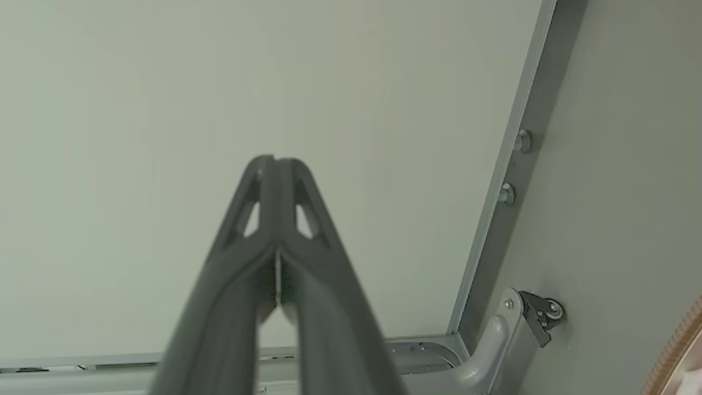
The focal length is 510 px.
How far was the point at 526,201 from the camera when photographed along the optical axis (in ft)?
2.94

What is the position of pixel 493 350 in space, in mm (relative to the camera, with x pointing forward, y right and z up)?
(857, 212, -229)

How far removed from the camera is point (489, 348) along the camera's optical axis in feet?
2.82

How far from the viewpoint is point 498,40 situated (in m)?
0.70

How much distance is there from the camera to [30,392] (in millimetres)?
765

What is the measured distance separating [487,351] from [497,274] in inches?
6.86

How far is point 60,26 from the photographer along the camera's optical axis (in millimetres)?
551

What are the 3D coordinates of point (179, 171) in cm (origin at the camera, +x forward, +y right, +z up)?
(70.8, -24.7, 3.6)

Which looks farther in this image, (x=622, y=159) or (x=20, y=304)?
(x=20, y=304)

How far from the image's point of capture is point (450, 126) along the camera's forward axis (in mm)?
762

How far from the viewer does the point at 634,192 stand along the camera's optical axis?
67.9 cm

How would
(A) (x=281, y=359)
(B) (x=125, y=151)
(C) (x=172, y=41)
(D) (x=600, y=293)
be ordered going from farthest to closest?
(A) (x=281, y=359), (D) (x=600, y=293), (B) (x=125, y=151), (C) (x=172, y=41)

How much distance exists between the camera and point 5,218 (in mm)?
674

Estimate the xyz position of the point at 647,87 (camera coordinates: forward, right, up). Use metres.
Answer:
(0.640, 0.343, 0.131)

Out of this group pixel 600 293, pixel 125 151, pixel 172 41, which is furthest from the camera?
pixel 600 293

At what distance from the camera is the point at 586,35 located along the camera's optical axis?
0.73m

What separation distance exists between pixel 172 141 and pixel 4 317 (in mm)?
438

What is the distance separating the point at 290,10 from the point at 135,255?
17.83 inches

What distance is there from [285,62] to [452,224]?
0.40 m

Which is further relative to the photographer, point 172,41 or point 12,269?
point 12,269

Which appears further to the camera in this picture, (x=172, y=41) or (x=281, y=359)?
(x=281, y=359)

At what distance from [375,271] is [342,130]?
0.931 feet

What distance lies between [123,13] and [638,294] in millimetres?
714
